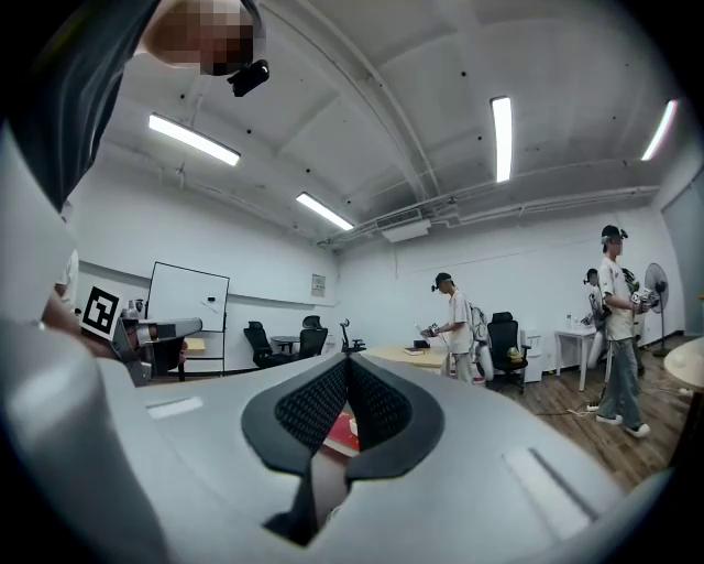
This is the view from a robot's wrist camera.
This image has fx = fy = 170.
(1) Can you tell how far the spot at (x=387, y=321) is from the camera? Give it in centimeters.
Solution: It's roughly 363.9 cm from the lens.
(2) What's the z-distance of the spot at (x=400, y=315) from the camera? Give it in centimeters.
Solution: About 347.2 cm from the camera.
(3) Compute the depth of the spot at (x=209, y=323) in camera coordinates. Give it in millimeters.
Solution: Close to 2133 mm.
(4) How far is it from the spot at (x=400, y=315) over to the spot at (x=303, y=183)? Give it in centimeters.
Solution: About 329.9 cm, straight-line.
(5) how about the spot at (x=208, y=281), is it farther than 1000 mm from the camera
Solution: yes
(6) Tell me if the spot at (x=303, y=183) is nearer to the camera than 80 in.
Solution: no
